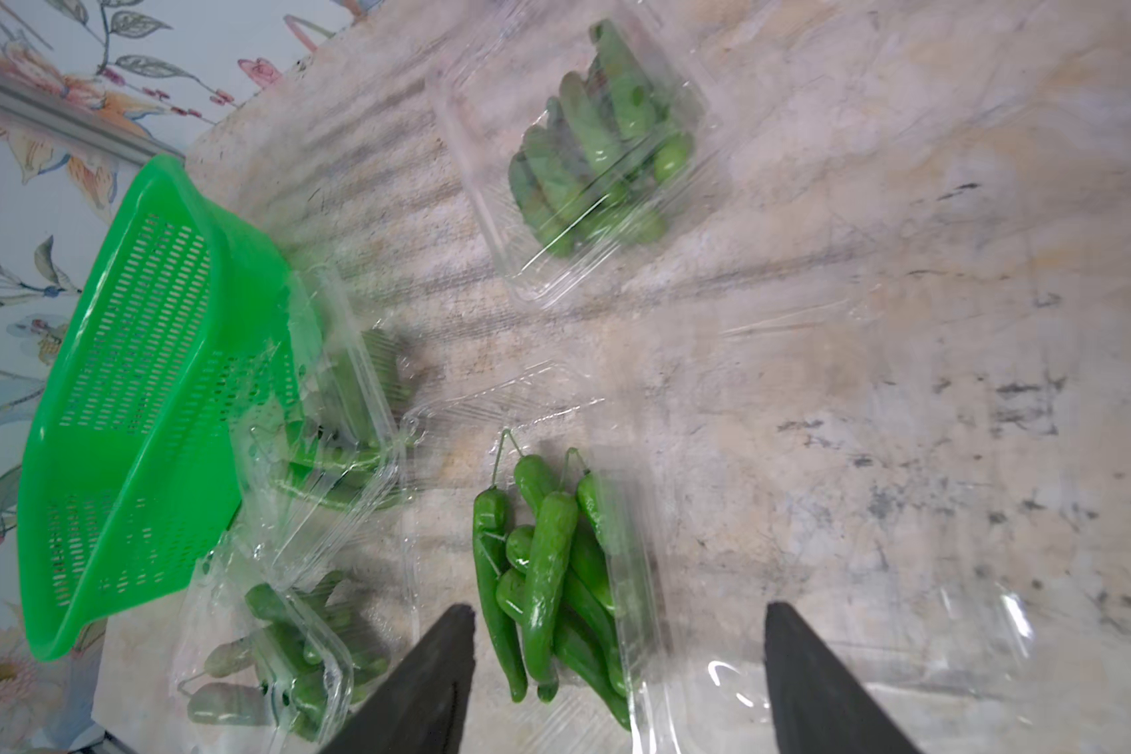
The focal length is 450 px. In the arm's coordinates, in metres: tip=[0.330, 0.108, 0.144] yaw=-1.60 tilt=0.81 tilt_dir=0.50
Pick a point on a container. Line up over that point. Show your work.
Container: pixel (497, 76)
Spot straight below the gripper: (753, 554)
Gap right in the image: about -0.178 m
Gap up in the image: about 0.325 m
Image right, in the arm's axes = (cos(yaw), sin(yaw)) = (cos(-1.60), sin(-1.60)) = (-0.029, -1.000)
Image up, in the arm's axes = (-sin(yaw), cos(yaw)) = (1.000, -0.029)
Move = gap right * image right + gap up * image up = -0.178 * (-0.029, -1.000) + 0.325 * (1.000, -0.029) = (0.330, 0.169) m
Goal = tip + move = (0.330, 0.108) + (0.330, 0.169) = (0.660, 0.277) m
Length of the move = sqrt(0.330^2 + 0.169^2) = 0.371 m
Lined up already (within 0.02 m)? 0.371 >= 0.02, so no
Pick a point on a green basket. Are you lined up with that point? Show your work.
Green basket: pixel (129, 500)
Spot straight below the gripper: (753, 554)
Gap right in the image: about -0.428 m
Gap up in the image: about 0.017 m
Image right, in the arm's axes = (cos(yaw), sin(yaw)) = (cos(-1.60), sin(-1.60)) = (-0.029, -1.000)
Image up, in the arm's axes = (-sin(yaw), cos(yaw)) = (1.000, -0.029)
Move = gap right * image right + gap up * image up = -0.428 * (-0.029, -1.000) + 0.017 * (1.000, -0.029) = (0.029, 0.428) m
Goal = tip + move = (0.330, 0.108) + (0.029, 0.428) = (0.359, 0.536) m
Length of the move = sqrt(0.029^2 + 0.428^2) = 0.429 m
Lined up (within 0.02 m)? 0.429 >= 0.02, so no
